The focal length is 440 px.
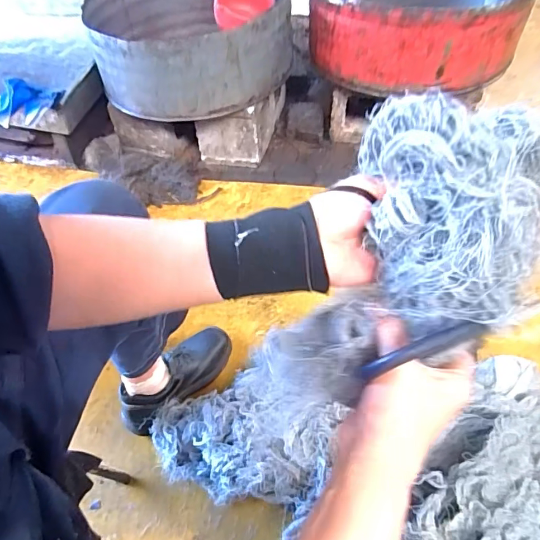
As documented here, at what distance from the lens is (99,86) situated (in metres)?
1.346

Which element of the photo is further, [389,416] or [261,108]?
[261,108]

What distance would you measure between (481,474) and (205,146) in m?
1.068

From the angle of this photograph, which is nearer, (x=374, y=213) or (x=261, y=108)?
(x=374, y=213)

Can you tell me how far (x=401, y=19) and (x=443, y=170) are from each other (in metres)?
0.925

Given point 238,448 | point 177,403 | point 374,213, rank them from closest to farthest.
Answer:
point 374,213 < point 238,448 < point 177,403

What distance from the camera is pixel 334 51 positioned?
120.3 centimetres

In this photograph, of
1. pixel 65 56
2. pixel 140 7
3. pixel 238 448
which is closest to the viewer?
pixel 238 448

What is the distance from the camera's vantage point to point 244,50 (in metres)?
1.076

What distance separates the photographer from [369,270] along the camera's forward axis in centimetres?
34.7

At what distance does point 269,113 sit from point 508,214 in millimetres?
1174

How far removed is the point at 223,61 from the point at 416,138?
91.8cm

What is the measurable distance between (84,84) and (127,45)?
1.011 ft

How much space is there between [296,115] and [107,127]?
0.587m

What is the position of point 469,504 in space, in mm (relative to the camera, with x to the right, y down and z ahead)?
(267, 319, 575)

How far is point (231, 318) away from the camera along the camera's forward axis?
1.000m

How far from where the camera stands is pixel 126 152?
139.1 centimetres

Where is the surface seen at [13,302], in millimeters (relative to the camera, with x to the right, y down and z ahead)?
(-175, 24, 290)

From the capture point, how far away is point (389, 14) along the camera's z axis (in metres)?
1.052

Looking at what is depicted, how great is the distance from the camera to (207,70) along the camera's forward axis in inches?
43.01

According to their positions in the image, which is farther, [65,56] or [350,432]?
[65,56]

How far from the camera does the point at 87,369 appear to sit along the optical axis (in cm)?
53.9

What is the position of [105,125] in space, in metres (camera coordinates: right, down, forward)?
(-0.516, -0.436, 1.400)
